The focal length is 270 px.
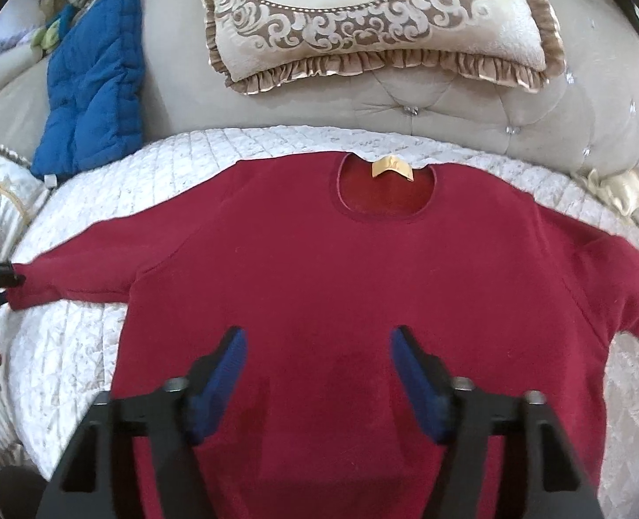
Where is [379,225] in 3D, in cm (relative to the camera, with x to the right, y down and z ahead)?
(4.7, -2.6, 20.4)

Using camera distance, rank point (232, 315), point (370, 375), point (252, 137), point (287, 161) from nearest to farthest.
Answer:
1. point (370, 375)
2. point (232, 315)
3. point (287, 161)
4. point (252, 137)

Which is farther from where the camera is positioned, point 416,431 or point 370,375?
point 370,375

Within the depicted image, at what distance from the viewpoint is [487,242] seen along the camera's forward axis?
17.7 cm

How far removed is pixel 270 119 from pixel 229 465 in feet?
1.49

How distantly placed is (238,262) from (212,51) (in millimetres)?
337

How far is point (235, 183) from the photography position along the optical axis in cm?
25.1

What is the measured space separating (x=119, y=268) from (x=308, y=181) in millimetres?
190

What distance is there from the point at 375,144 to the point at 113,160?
20.02 inches

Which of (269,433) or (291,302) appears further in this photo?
(291,302)

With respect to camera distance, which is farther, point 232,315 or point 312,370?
point 232,315

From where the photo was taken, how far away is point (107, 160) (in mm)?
401

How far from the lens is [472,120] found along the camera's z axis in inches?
11.60

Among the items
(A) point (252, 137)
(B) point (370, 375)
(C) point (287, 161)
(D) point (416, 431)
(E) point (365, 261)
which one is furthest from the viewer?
(A) point (252, 137)

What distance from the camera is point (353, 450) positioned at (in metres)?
0.11

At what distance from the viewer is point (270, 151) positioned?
31.5cm

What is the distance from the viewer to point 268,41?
9.53 inches

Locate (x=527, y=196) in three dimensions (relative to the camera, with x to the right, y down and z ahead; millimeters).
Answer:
(202, -61, 199)

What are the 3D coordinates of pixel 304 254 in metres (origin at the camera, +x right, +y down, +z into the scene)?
(-0.011, -0.003, 0.192)

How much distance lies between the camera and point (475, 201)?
202 millimetres

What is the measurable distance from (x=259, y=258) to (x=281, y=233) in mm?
28

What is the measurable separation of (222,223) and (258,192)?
0.148 ft

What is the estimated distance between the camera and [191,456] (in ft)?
0.14
